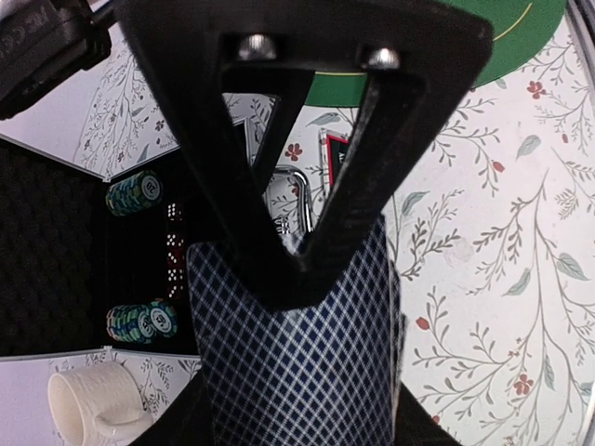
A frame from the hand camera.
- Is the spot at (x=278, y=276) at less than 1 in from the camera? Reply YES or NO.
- NO
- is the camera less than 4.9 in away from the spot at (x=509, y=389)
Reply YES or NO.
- NO
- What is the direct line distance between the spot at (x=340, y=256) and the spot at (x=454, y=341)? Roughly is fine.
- approx. 7 in
